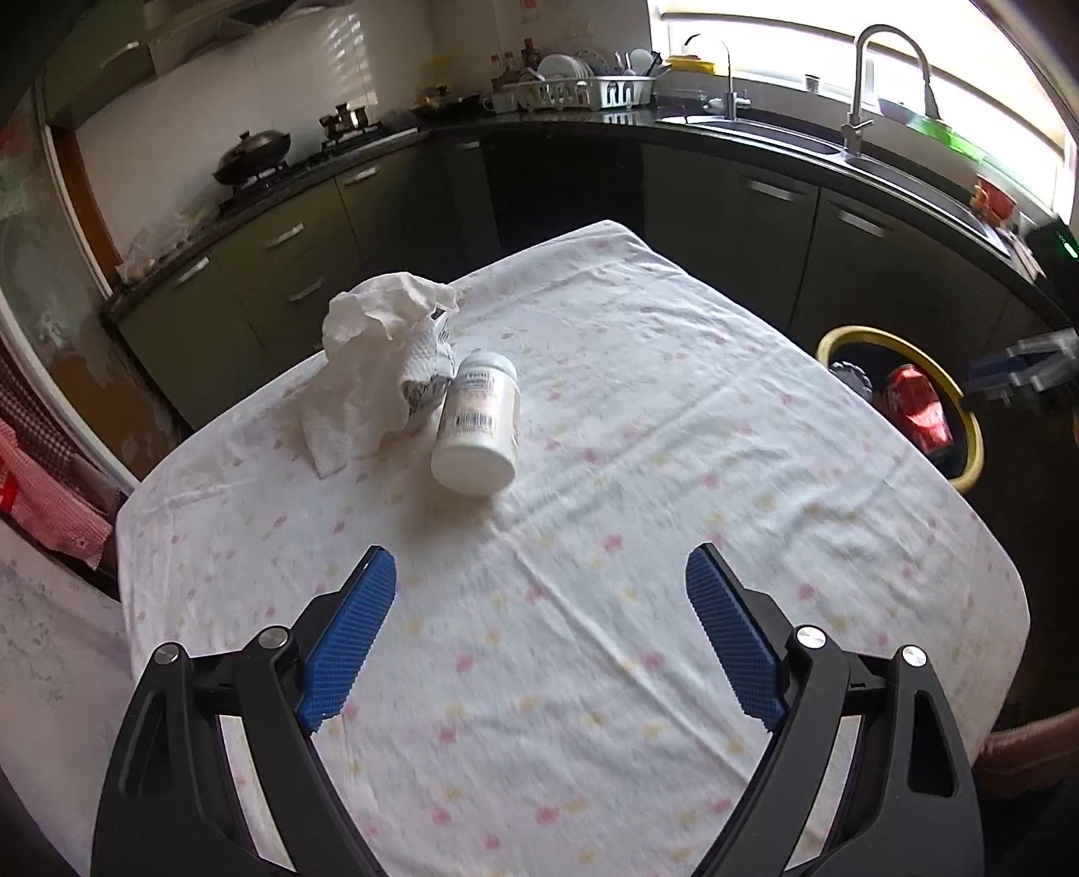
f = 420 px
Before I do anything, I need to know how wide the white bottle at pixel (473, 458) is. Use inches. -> 1.7 in wide.
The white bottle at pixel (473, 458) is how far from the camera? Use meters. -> That's 0.208 m.
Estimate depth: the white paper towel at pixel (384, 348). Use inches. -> The white paper towel at pixel (384, 348) sits about 10.7 in away.
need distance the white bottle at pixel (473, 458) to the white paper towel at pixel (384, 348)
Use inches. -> Estimated: 4.8 in.
